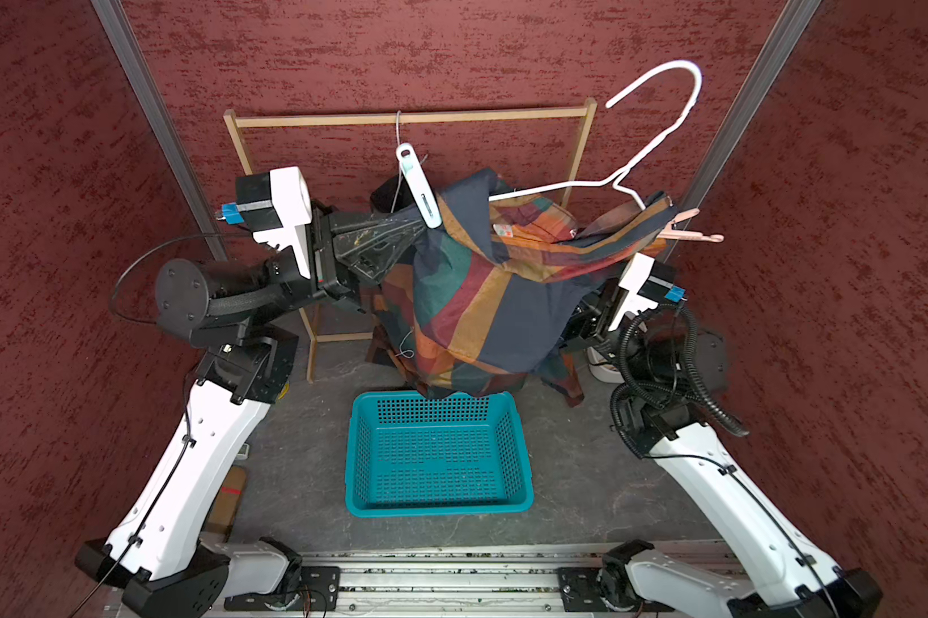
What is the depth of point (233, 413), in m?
0.396
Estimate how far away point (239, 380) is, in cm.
40.1
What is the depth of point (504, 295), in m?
0.431
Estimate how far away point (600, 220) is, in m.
0.441
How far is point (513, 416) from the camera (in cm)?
87.5
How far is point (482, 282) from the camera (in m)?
0.410
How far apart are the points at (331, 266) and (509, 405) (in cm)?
64.8
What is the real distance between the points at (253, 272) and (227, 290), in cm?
4.4
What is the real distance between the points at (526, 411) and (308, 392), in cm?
54.0
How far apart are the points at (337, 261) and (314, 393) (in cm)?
73.7
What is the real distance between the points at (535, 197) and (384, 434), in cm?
69.1
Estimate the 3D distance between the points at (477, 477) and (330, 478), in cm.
31.8
